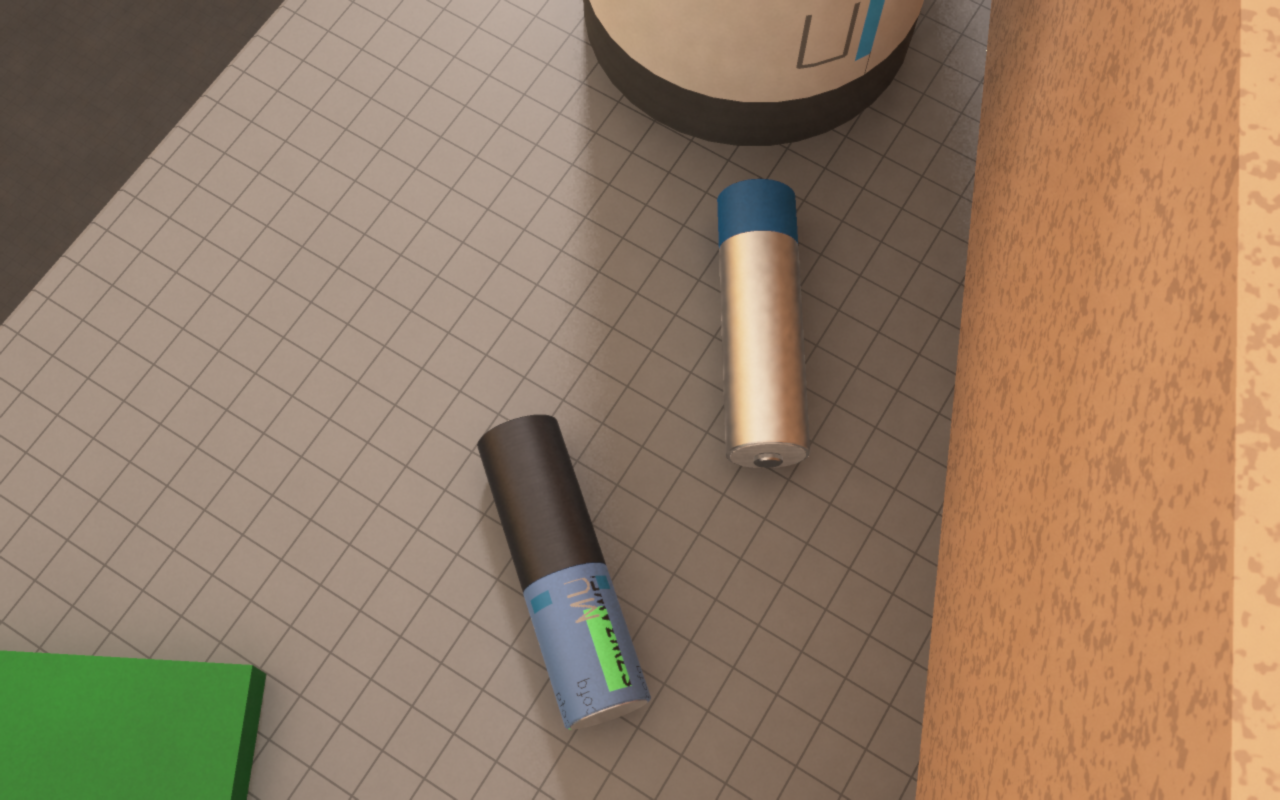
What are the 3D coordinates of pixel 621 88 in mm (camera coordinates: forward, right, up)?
(256, -4, 61)

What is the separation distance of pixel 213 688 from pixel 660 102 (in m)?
0.131

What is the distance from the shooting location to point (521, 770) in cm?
21.2

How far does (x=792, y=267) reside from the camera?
23.1cm

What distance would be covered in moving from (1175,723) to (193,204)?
0.201 m

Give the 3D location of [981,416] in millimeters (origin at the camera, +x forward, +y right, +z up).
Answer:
(208, 54, -3)

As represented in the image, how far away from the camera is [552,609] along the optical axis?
20.8 centimetres

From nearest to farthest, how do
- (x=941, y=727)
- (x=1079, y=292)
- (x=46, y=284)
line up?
1. (x=1079, y=292)
2. (x=941, y=727)
3. (x=46, y=284)

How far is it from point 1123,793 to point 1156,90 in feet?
0.242

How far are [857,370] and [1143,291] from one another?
0.337ft

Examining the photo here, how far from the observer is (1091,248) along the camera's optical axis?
0.158m

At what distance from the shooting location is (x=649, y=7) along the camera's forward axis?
22.5 centimetres

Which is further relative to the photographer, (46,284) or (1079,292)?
(46,284)

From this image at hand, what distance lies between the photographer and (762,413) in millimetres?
219

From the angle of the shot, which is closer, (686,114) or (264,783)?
(264,783)

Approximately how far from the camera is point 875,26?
0.749 feet

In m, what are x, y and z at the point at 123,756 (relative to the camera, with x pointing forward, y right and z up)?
(0.204, -0.080, -0.055)

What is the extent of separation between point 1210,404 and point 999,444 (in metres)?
0.080

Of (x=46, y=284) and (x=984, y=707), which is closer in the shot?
(x=984, y=707)

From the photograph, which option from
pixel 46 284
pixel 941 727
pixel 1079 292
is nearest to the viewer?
pixel 1079 292

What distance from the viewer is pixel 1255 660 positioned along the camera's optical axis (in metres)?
0.099

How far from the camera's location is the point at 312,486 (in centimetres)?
22.9

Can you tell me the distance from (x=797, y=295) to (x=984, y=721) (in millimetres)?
85
